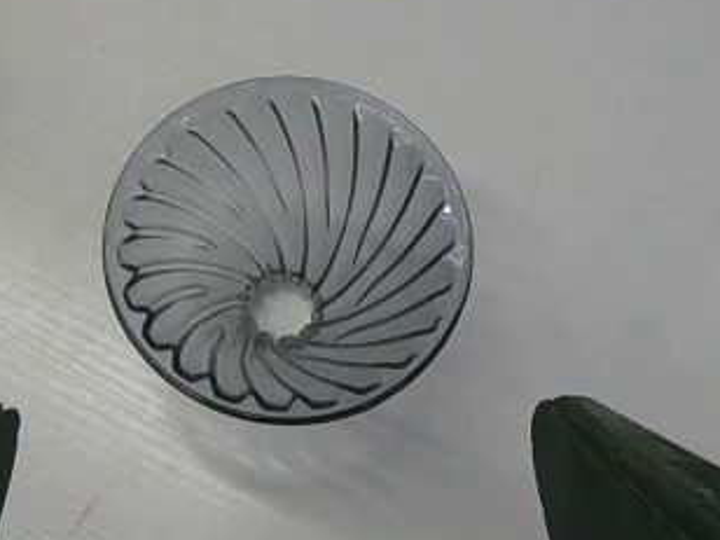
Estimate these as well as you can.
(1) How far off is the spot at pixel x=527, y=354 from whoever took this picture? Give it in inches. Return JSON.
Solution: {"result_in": 14.0}
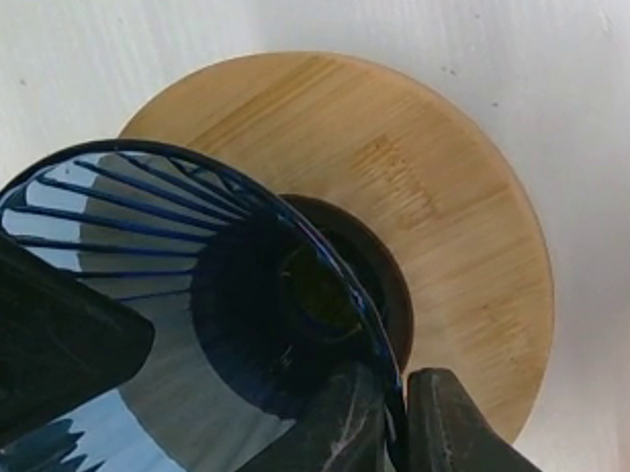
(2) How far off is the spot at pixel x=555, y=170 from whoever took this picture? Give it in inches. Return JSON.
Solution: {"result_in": 10.0}
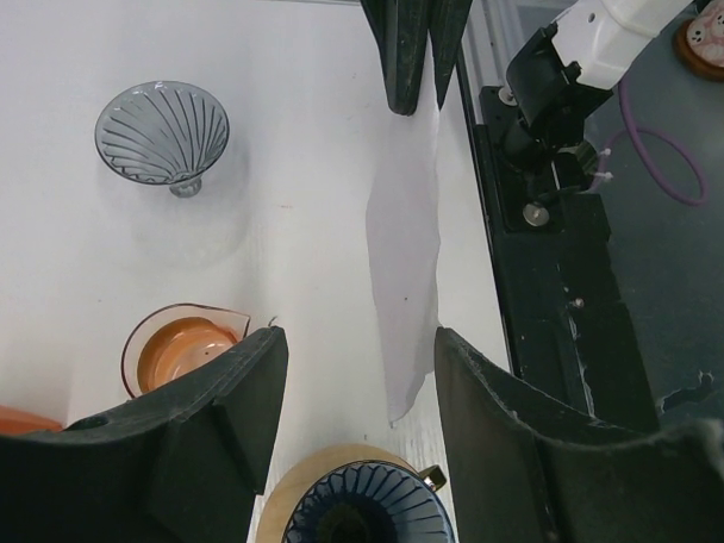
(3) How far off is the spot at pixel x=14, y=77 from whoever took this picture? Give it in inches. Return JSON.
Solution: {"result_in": 19.9}
